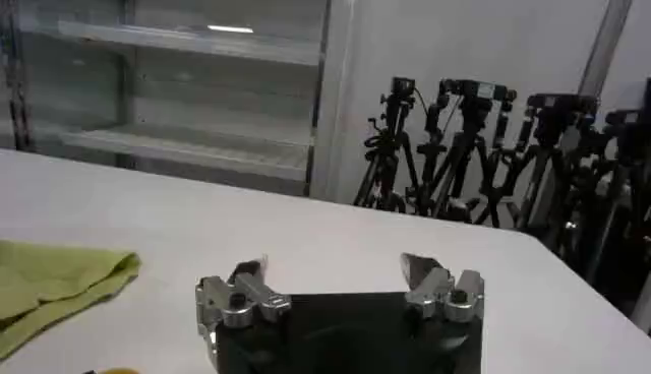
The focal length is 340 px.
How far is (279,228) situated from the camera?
51.7cm

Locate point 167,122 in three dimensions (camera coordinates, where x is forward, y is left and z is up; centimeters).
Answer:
(151.1, 73.2, 32.0)

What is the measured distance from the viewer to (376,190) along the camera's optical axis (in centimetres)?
117.0

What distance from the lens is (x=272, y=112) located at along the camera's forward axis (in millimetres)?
1430

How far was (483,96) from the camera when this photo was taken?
111.9 centimetres

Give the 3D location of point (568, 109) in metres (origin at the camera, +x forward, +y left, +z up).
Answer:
(1.076, -0.770, 0.272)

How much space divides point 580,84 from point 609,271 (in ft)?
2.68

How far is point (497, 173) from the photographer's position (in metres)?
1.37

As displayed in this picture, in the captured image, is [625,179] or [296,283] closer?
[296,283]

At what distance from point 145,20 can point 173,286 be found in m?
1.48

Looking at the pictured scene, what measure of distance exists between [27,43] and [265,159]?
2.669 feet

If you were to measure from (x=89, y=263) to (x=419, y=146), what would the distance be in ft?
3.24

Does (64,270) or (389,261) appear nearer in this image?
(64,270)

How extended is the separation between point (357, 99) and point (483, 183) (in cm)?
66.1

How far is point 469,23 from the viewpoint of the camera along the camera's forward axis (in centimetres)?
143.3

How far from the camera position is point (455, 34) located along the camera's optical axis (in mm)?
1450

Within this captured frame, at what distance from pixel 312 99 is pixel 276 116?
17.5cm

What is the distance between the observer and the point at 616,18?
4.455 ft

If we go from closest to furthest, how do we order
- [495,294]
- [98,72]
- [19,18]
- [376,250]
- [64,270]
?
1. [64,270]
2. [495,294]
3. [376,250]
4. [19,18]
5. [98,72]

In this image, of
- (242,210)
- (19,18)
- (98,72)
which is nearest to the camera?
(242,210)

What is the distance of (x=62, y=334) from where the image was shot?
0.27 meters

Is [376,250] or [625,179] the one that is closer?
[376,250]

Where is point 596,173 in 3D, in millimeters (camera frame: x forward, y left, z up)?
(1096, -879, 66)
